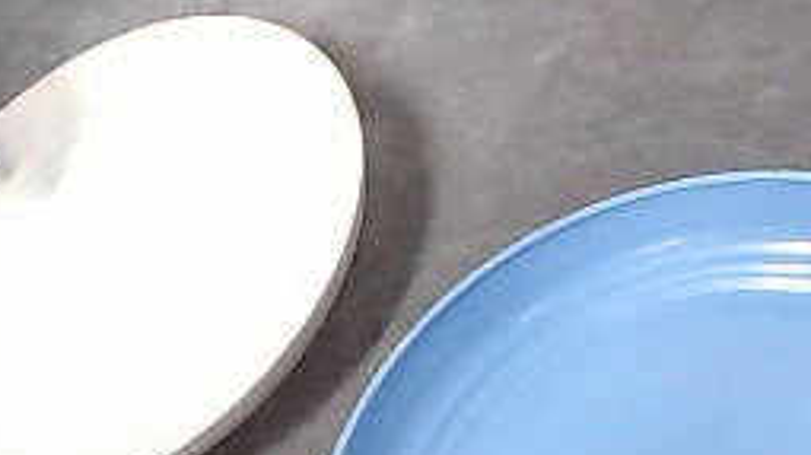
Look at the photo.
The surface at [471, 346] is 19 millimetres above the countertop.
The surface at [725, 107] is 0 millimetres above the countertop.
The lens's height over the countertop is 333 millimetres.
